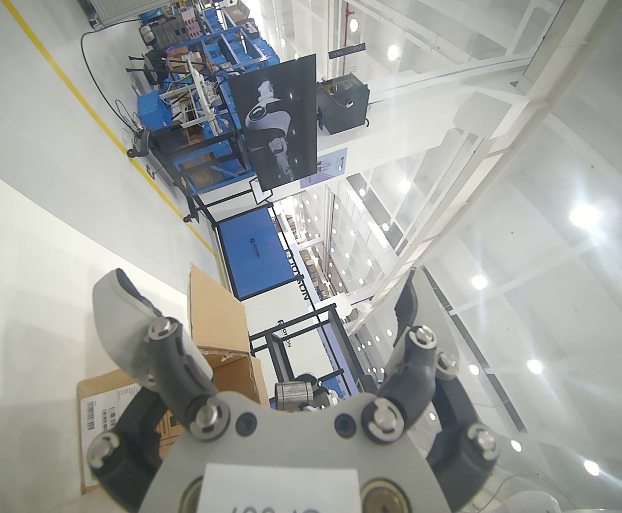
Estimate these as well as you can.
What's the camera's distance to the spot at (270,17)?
I'd estimate 4.725 m.
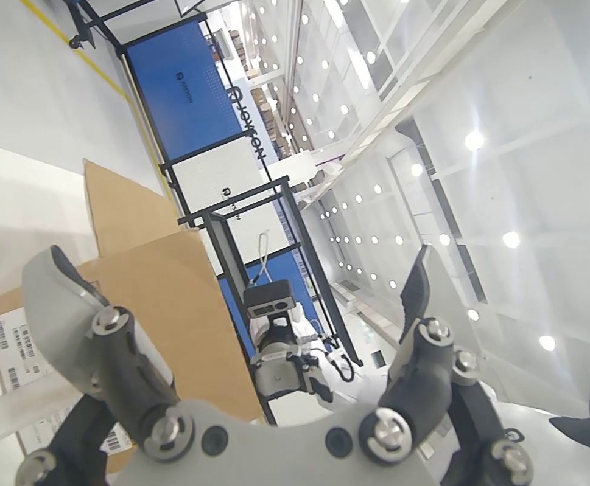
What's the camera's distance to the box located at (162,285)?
I'd estimate 0.312 m.
